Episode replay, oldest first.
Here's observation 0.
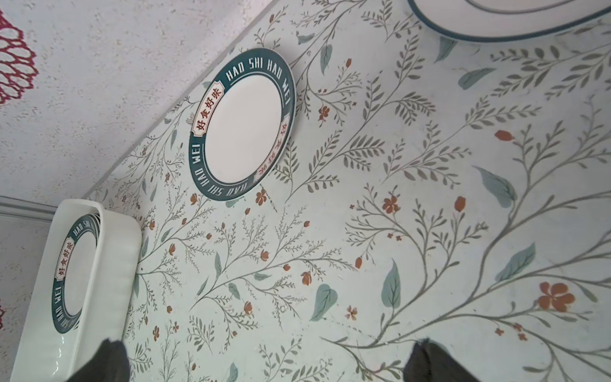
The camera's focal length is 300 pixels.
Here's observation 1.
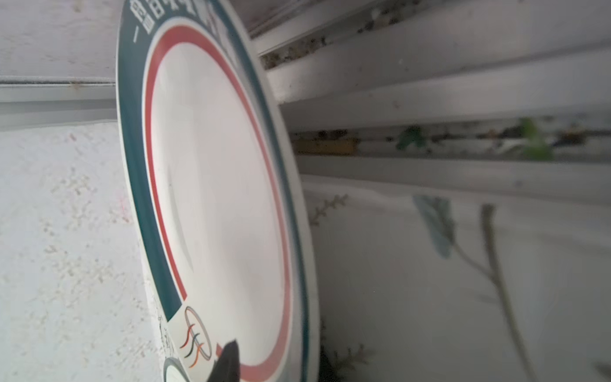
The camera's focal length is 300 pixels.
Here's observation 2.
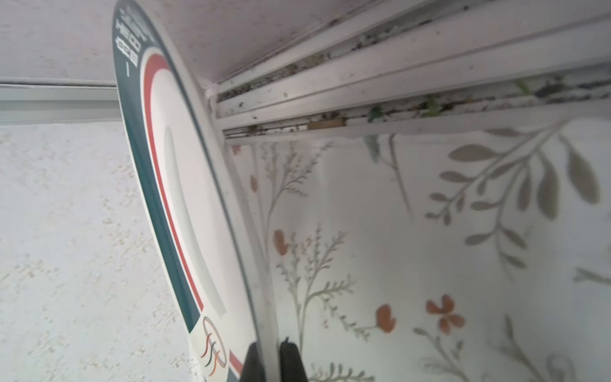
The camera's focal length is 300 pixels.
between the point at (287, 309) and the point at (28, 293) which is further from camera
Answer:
the point at (28, 293)
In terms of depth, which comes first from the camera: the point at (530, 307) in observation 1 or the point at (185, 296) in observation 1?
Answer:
the point at (530, 307) in observation 1
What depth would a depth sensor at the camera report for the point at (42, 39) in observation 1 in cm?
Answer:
approximately 14.4 centimetres
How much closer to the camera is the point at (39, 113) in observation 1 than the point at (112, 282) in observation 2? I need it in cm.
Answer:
12.2 centimetres
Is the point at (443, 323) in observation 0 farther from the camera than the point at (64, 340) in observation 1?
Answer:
no
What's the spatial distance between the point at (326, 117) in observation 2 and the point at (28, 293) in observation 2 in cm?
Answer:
approximately 37.7 centimetres
